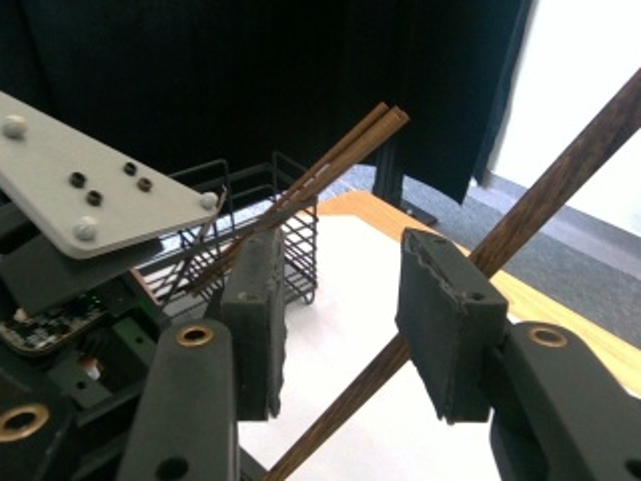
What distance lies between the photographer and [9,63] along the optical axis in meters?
0.873

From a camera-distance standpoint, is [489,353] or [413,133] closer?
[489,353]

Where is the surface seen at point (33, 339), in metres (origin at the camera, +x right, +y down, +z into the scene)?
(-0.090, 0.031, 0.132)

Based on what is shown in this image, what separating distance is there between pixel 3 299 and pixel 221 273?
261mm

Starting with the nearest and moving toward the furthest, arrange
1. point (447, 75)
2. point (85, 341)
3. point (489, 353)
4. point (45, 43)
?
1. point (489, 353)
2. point (85, 341)
3. point (45, 43)
4. point (447, 75)

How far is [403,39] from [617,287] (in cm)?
107.8

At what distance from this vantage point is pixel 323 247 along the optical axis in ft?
1.722

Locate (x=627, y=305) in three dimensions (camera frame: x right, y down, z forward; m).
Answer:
(0.968, 0.206, 1.398)

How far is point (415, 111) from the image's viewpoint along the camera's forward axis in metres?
1.525

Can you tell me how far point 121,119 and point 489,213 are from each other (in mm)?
1430

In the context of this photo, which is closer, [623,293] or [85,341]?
[85,341]

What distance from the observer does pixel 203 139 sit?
1.241 meters

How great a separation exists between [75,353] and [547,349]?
0.143 meters

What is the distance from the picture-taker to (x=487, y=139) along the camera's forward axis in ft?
6.159

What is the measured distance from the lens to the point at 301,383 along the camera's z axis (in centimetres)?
36.8

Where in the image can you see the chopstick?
(573,167)

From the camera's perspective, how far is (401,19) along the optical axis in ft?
4.517

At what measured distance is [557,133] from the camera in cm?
166.9
